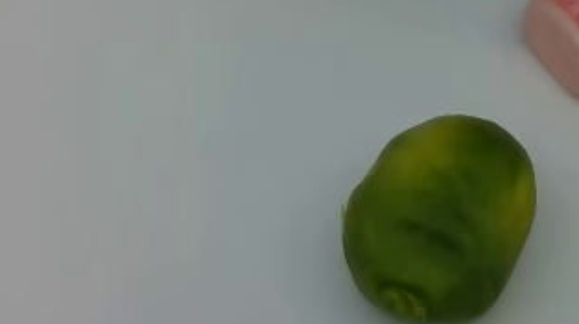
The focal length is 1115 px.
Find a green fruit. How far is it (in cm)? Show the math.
Location: (439, 220)
Endpoints: (397, 315), (480, 119)
Size in pixels = √((480 - 397)² + (315 - 119)²) = 213 px
Actual size ≈ 7.4 cm
Depth = focal length · actual size / size in pixels = 1115 · 7.4 / 213 = 38.7 cm
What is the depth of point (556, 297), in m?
0.396
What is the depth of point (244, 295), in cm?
39.1
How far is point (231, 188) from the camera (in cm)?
41.7
